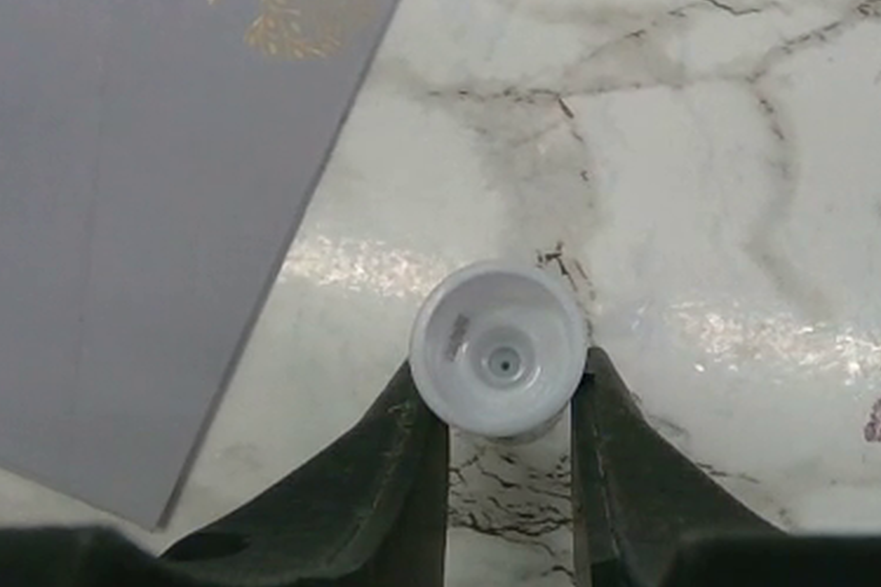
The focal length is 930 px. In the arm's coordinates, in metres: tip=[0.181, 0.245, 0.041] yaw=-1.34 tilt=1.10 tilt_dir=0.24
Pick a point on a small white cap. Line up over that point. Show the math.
Small white cap: at (501, 332)
Going straight down, the gripper lands at: (513, 375)
Offset right in the image ~ 0.001 m
Offset up in the image ~ 0.001 m
Image right, in the arm's axes = (cos(yaw), sin(yaw)) = (cos(-1.34), sin(-1.34)) = (0.229, -0.973)
Image up, in the arm's axes = (-sin(yaw), cos(yaw)) = (0.973, 0.229)
Move = offset right * image right + offset up * image up = 0.001 * (0.229, -0.973) + 0.001 * (0.973, 0.229) = (0.001, -0.001) m
Goal = tip + move = (0.181, 0.245) + (0.001, -0.001) = (0.182, 0.244) m
Length of the move = sqrt(0.001**2 + (-0.001)**2) = 0.001 m
Lined up before moving (within 0.02 m)? 0.001 < 0.02, so yes
